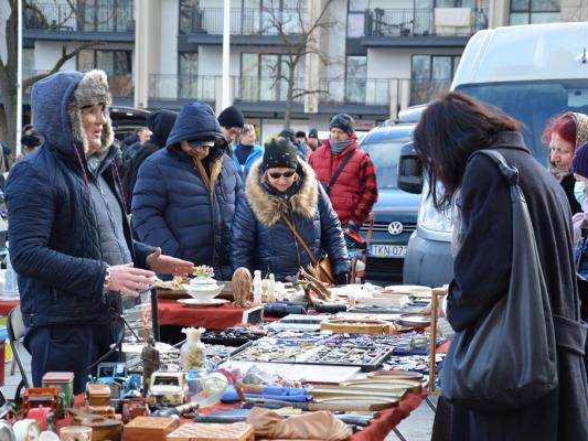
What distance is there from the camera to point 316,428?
353 centimetres

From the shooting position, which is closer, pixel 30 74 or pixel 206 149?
pixel 206 149

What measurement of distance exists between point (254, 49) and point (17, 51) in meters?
14.3

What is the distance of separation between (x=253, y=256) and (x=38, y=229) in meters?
3.07

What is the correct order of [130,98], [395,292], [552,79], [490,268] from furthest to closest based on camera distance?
1. [130,98]
2. [552,79]
3. [395,292]
4. [490,268]

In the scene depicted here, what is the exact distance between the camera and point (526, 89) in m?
8.78

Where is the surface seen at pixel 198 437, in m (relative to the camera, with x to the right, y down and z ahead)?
(-0.28, 0.63, 3.32)

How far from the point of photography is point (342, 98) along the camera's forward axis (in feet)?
134

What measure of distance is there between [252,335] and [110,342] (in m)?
0.82

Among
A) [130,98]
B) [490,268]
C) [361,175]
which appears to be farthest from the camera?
[130,98]

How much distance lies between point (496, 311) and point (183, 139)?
426 centimetres

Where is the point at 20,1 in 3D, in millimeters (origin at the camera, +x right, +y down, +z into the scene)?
(-6712, -5373, 28092)

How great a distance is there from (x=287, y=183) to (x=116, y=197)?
2.51 meters

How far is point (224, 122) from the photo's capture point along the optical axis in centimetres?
984

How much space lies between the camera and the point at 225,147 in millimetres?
7854

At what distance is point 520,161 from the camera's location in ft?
12.0

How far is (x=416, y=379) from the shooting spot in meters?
4.40

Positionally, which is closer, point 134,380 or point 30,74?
point 134,380

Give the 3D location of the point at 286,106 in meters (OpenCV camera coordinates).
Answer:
(-0.27, -3.99, 40.00)

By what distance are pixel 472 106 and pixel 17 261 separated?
1906 mm

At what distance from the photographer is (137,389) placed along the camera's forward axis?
13.1 ft

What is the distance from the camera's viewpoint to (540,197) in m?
3.62

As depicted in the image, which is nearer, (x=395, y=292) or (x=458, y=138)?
(x=458, y=138)
